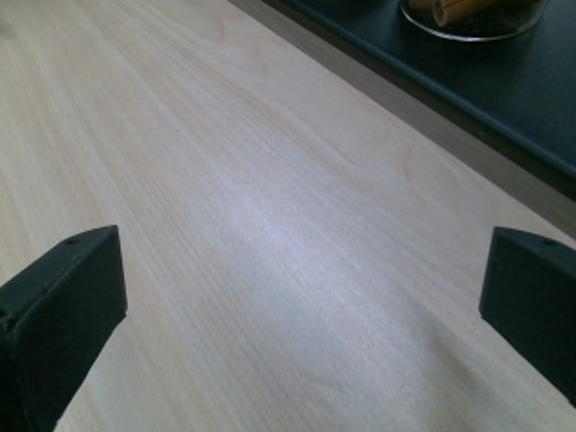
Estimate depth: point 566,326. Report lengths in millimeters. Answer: 73
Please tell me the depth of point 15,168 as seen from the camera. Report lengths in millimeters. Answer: 175
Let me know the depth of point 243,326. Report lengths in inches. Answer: 5.0
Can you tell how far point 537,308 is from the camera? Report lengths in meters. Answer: 0.079
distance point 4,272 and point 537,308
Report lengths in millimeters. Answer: 172
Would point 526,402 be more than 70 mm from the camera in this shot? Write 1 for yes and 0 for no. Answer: 1
